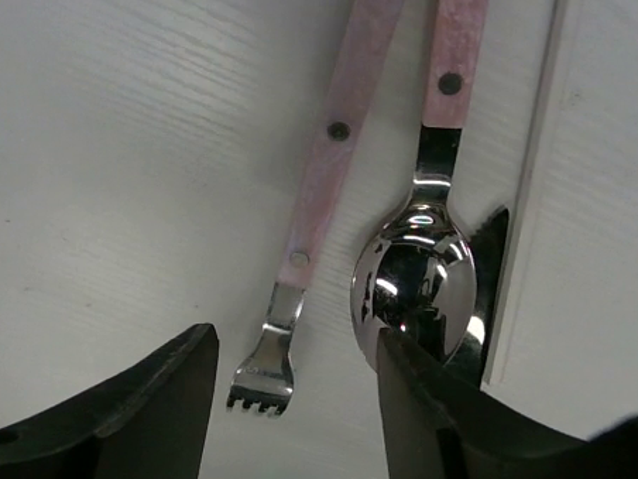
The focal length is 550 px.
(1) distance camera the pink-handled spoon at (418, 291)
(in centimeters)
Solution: It's about 18.0cm away.
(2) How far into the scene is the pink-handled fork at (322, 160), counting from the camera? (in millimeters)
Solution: I'd estimate 164mm.
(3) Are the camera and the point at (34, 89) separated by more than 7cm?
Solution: Yes
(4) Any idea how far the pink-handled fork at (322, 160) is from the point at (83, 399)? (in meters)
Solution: 0.097m
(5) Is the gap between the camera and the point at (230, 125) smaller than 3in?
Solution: No
